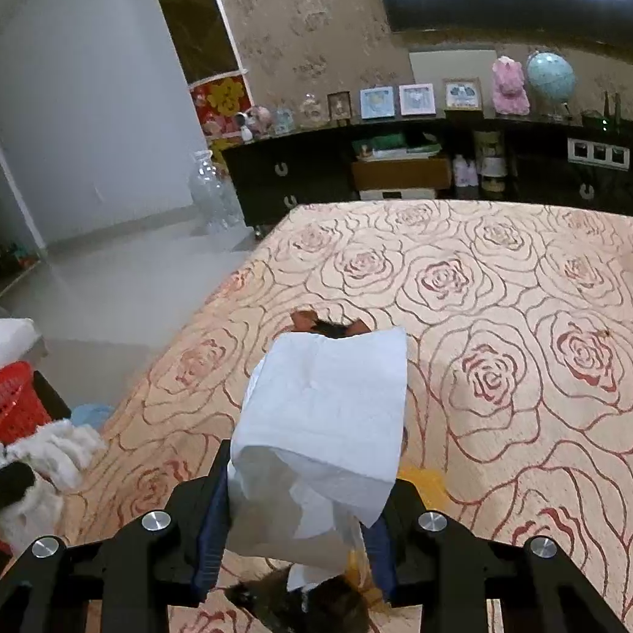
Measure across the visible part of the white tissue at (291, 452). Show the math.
Actual size ~ 4.1 cm
Edge pixels: (230, 447), (399, 463)
Size in pixels = sqrt((399 - 230)**2 + (463 - 447)**2) = 170 px
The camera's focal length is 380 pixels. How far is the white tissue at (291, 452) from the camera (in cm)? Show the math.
Distance = focal length * actual size / size in pixels = 380 * 4.1 / 170 = 9.2 cm
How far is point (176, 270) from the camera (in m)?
1.63
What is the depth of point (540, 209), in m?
0.45
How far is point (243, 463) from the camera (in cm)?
9.1
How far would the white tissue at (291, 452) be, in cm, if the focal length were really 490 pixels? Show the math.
Distance = focal length * actual size / size in pixels = 490 * 4.1 / 170 = 11.8 cm
